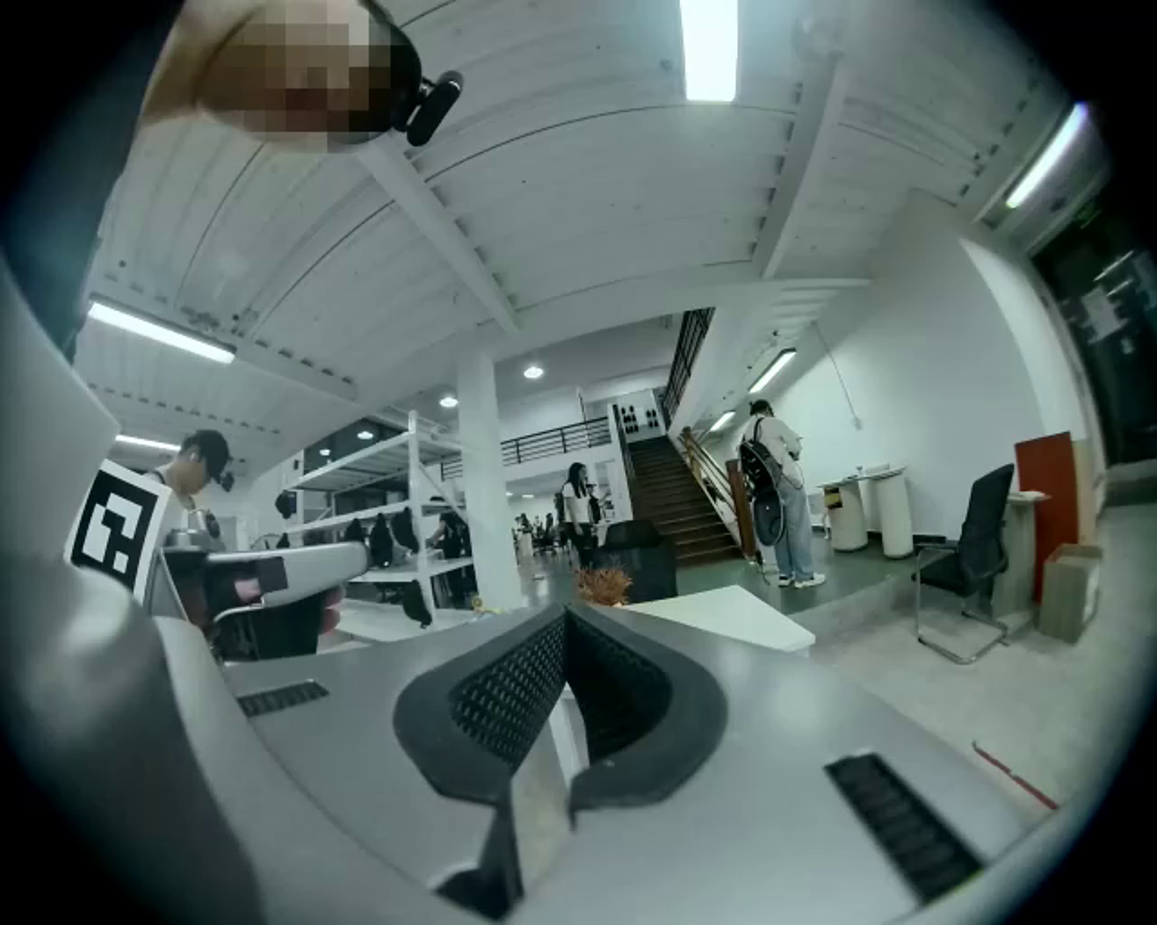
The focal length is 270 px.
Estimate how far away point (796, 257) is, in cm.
148.2
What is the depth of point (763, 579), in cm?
218.2
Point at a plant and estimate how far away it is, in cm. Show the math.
Pixel: (606, 584)
Edge pixels: (577, 587), (630, 587)
Span in pixels = 630 - 577 = 53 px
Real span: about 20.0 cm
Distance from the camera = focal length * real span / span in pixels = 270 * 20.0 / 53 = 101.9 cm
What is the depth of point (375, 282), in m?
1.328
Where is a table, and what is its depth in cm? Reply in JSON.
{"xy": [724, 615], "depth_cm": 85.5}
